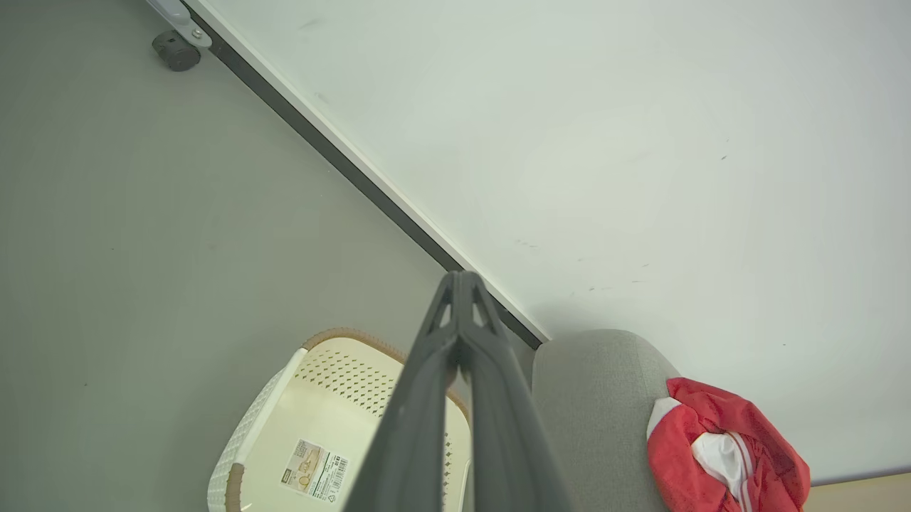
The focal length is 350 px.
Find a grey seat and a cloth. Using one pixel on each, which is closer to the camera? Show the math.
Grey seat: at (602, 372), depth ≈ 64.3 cm
Cloth: at (726, 464), depth ≈ 49.0 cm
Comparison: 49.0 < 64.3
Closer to the camera: cloth
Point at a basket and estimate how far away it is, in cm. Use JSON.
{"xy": [299, 443], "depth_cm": 46.4}
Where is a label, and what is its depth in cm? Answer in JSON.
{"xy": [317, 466], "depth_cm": 46.8}
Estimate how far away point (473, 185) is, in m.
0.69
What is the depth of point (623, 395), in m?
0.59
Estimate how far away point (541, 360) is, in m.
0.75
